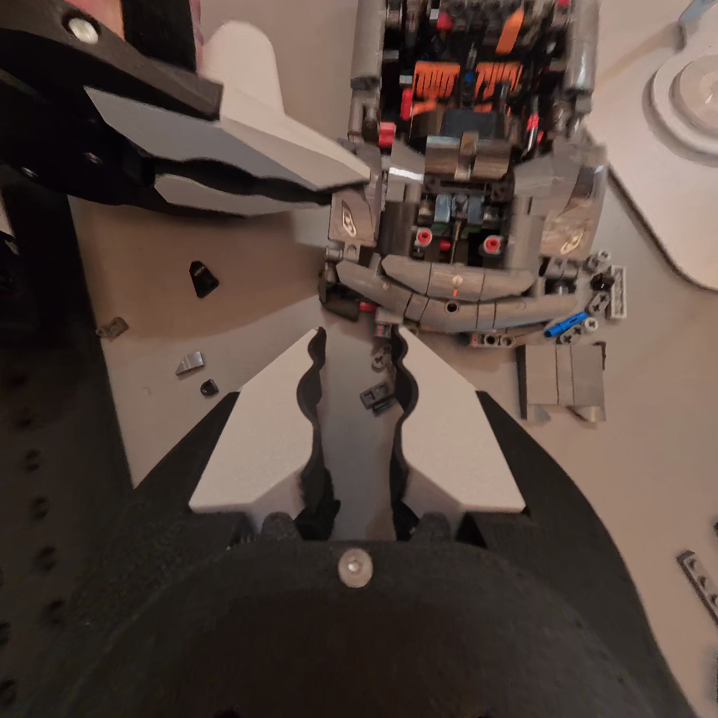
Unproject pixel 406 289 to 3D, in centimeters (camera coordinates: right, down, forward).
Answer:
(2.3, -3.3, 14.5)

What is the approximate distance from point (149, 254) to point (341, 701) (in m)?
0.219

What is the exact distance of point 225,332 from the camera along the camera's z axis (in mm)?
173

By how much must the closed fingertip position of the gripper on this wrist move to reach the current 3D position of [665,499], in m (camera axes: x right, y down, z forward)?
(0.155, 0.086, 0.001)

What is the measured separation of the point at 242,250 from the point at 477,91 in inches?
6.04

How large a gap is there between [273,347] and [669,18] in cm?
35.5

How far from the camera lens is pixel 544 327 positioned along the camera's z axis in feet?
0.532

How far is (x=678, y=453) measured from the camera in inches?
6.19

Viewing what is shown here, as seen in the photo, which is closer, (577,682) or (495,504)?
(577,682)

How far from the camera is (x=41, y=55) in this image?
8.8cm

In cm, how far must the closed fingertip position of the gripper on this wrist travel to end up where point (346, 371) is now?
2.8

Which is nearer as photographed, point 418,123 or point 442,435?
point 442,435

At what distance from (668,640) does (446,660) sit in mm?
190

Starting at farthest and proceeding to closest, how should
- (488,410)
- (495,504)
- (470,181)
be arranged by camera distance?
1. (470,181)
2. (488,410)
3. (495,504)

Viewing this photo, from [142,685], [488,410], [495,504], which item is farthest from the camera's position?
[488,410]

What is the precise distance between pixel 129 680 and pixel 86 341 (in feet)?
0.593

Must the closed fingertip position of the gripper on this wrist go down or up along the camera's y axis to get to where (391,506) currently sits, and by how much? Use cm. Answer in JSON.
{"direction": "down", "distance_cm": 9.0}

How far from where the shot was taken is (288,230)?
186 millimetres

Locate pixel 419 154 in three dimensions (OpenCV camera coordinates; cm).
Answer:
(3.0, -9.9, 14.6)

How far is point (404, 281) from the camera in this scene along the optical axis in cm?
14.2

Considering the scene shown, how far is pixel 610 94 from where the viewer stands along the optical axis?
0.200 metres

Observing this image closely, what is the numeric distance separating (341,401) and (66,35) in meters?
0.157

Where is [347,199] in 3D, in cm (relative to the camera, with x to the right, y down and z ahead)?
(-0.5, -7.5, 14.2)

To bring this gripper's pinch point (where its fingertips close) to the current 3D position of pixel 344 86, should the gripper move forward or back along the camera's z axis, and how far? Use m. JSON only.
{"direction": "forward", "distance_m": 0.055}

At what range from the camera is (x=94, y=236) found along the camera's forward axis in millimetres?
185

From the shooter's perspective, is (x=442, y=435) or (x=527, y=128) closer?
(x=442, y=435)

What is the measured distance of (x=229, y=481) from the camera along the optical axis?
6.7 centimetres
